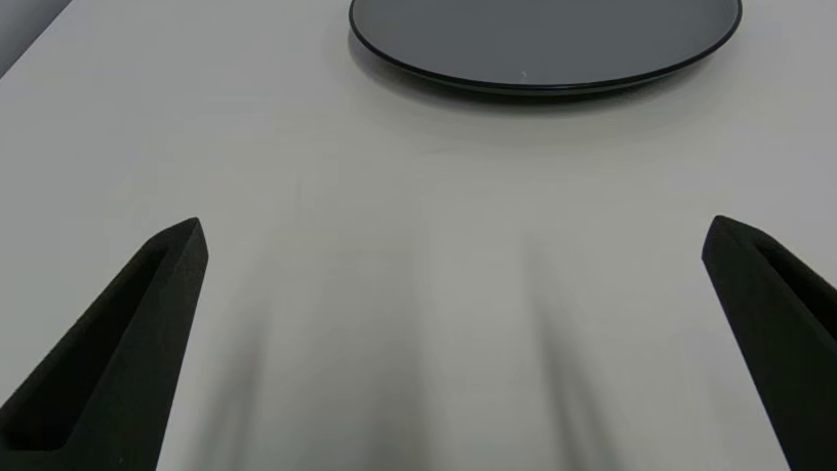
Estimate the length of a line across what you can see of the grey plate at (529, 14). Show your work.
True size: about 22.0 cm
Edges: (350, 20), (740, 7)
Apparent size = sqrt((740 - 350)^2 + (20 - 7)^2) = 390 px
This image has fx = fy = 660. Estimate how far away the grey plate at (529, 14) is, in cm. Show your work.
Depth = focal length * true size / apparent size = 660 * 22.0 / 390 = 37.2 cm
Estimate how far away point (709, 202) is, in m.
0.277
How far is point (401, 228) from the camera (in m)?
0.280
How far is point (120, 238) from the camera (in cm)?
29.0
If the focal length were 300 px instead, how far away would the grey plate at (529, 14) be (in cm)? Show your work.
Depth = focal length * true size / apparent size = 300 * 22.0 / 390 = 16.9 cm
